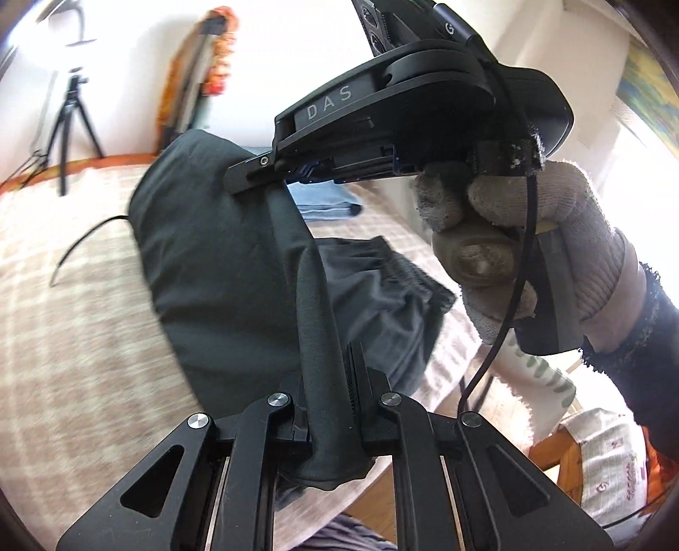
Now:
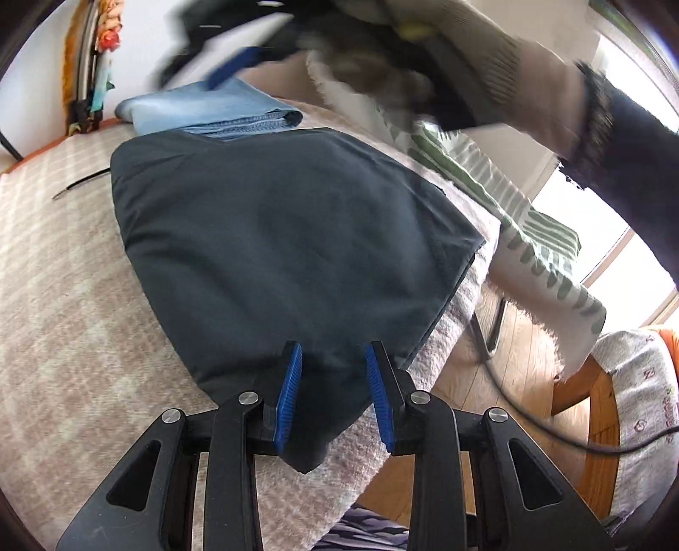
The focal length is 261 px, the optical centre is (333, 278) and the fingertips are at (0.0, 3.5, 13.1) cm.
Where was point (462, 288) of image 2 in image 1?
[446, 351]
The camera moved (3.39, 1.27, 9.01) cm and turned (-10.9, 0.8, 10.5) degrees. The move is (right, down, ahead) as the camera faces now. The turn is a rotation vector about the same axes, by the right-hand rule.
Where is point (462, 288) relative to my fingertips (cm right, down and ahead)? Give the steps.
Same point in image 1: (446, 351)
Lens distortion: too large to triangulate
Estimated depth ≈ 24.7 cm
Right of the camera ≈ 13.3 cm
Down from the camera ≈ 0.9 cm
From the fingertips = (right, down, depth) - fingertips = (13.3, 0.9, 24.7) - (0.0, 3.5, 13.1) = (13.3, -2.6, 11.6) cm
Is that point where the fingertips would close? no
